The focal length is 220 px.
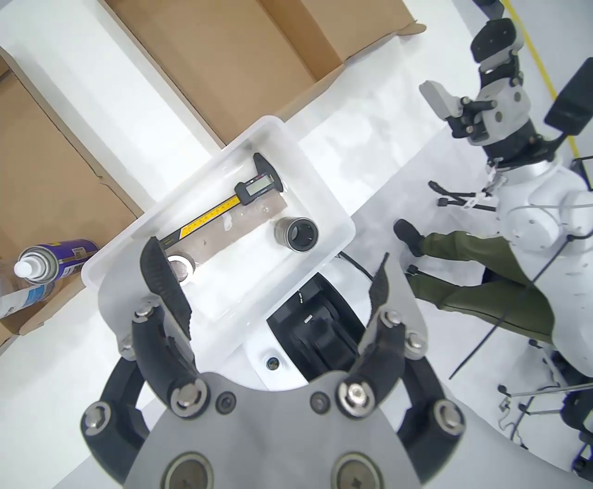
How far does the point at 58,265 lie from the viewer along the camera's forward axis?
0.233 m

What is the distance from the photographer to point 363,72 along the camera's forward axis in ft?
1.278

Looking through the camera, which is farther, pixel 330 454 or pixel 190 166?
pixel 190 166

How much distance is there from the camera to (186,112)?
328 millimetres

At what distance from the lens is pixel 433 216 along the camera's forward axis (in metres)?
1.363

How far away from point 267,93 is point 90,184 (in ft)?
0.986

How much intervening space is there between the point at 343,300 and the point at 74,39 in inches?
38.19

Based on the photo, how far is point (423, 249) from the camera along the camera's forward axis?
1.226 meters

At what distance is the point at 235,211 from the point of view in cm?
36.0

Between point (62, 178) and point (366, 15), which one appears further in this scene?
point (366, 15)

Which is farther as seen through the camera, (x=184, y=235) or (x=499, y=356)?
(x=499, y=356)

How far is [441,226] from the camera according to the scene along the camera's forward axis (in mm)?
1387

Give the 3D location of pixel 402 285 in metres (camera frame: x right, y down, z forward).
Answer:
(0.056, 0.018, 0.101)

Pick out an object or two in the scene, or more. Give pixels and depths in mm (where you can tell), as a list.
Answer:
- ring (184, 270)
- caliper (231, 203): 350 mm
- sleeve (296, 232)
- spray can (50, 259): 227 mm
- flat metal strip (250, 224): 370 mm
- clear bin (319, 182)

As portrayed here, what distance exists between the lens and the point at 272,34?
341 mm

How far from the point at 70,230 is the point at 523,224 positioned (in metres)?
0.622

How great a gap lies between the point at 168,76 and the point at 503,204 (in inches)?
19.93

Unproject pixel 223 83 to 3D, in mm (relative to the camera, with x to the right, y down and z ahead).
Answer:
(-89, -253, 333)
